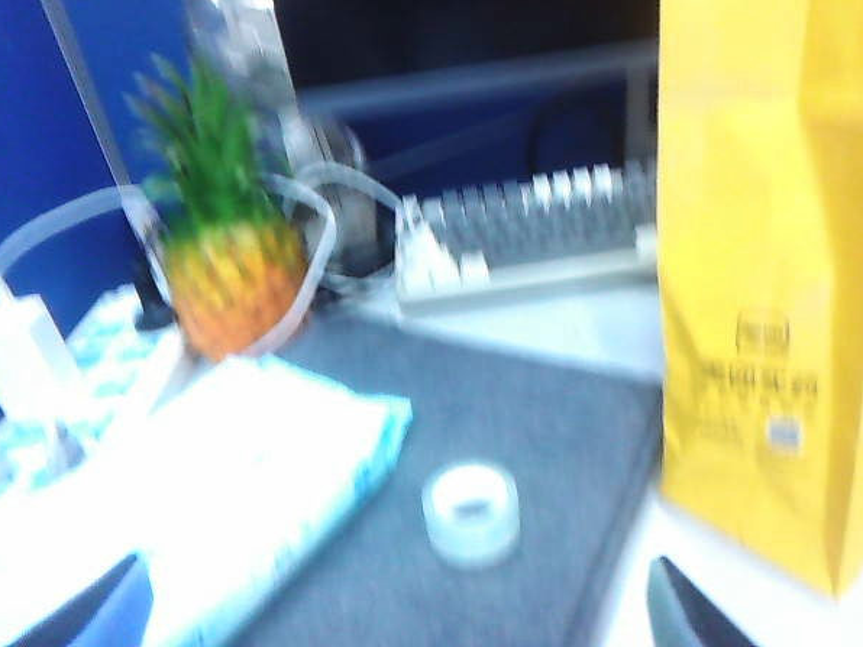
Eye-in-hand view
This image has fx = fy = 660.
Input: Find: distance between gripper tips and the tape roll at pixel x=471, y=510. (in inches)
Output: Approximately 8.9 in.
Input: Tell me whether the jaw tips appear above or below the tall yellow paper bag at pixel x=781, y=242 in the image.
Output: Below.
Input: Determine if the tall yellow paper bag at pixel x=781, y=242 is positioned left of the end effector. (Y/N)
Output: N
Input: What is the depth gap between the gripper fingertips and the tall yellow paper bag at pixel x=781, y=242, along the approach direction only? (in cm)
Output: About 15.8 cm.
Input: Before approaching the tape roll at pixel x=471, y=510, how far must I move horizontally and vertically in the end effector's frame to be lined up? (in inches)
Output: 0.5 in to the right and 6.3 in down.
